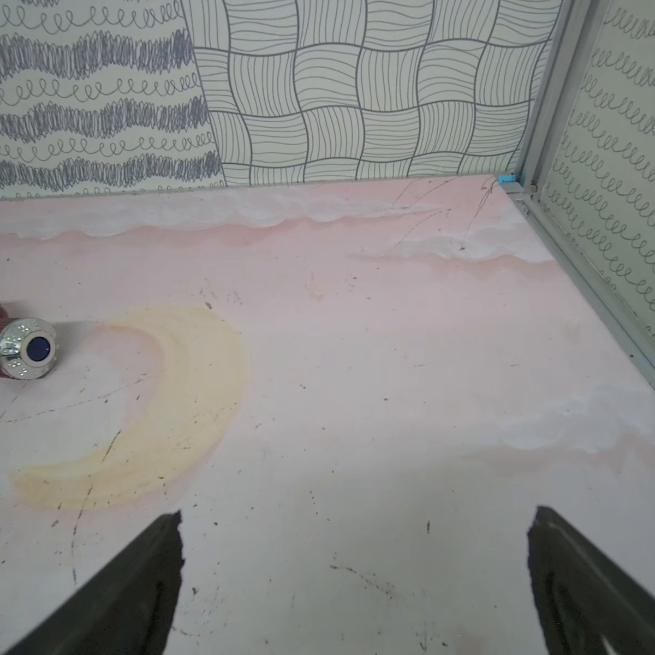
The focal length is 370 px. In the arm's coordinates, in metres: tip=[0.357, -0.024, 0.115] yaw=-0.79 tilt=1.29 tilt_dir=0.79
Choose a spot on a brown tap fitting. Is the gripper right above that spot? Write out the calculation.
Brown tap fitting: at (8, 346)
Going straight down, the gripper lands at: (351, 619)
Gap right in the image: about -0.215 m
Gap up in the image: about 0.119 m
Image right, in the arm's axes = (cos(yaw), sin(yaw)) = (cos(-0.79), sin(-0.79)) = (0.704, -0.710)
Image up, in the arm's axes = (-sin(yaw), cos(yaw)) = (0.710, 0.704)
Move = gap right * image right + gap up * image up = -0.215 * (0.704, -0.710) + 0.119 * (0.710, 0.704) = (-0.067, 0.236) m
Goal = tip + move = (0.357, -0.024) + (-0.067, 0.236) = (0.290, 0.212) m
Distance to move = sqrt((-0.067)^2 + 0.236^2) = 0.245 m
Lined up (within 0.02 m)? 0.245 >= 0.02, so no
